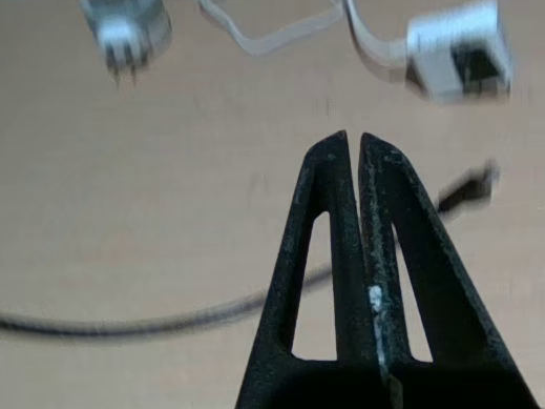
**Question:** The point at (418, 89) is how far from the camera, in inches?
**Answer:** Looks like 18.3 in.

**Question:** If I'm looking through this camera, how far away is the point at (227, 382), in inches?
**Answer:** I'd say 13.7 in.

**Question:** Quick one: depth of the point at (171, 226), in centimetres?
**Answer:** About 41.8 cm from the camera.

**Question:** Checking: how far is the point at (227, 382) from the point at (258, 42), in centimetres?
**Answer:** The distance is about 27.7 cm.

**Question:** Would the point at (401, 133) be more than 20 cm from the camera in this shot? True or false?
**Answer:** True

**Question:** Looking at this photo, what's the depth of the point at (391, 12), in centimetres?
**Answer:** It's roughly 52.5 cm from the lens.

